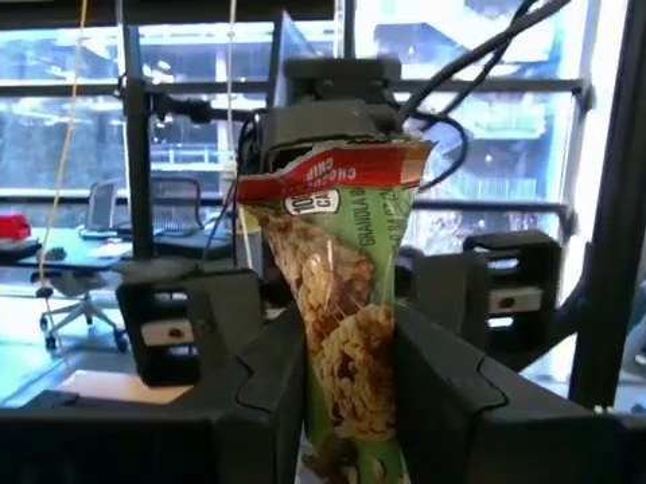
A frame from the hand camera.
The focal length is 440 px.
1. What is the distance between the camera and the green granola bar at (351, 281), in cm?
9.1 centimeters
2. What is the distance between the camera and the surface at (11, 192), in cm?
333.0 centimeters
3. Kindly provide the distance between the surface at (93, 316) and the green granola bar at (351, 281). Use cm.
329.8 centimeters
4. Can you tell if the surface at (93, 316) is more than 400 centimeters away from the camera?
No
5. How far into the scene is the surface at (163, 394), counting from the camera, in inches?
25.4 inches
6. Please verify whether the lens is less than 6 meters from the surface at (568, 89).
Yes
